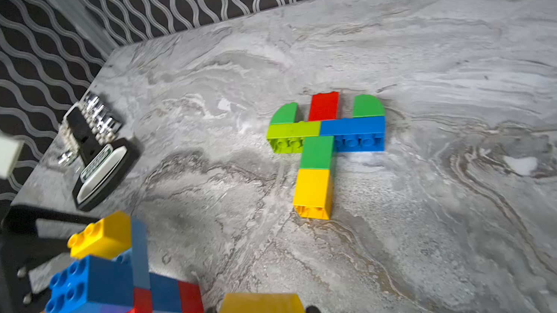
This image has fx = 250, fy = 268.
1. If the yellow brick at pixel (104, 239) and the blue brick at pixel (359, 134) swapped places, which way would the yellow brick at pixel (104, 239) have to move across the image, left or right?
Right.
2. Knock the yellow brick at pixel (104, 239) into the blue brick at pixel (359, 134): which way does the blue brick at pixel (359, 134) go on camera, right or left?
Right.
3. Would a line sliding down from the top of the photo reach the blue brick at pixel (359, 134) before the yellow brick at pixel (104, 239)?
Yes.
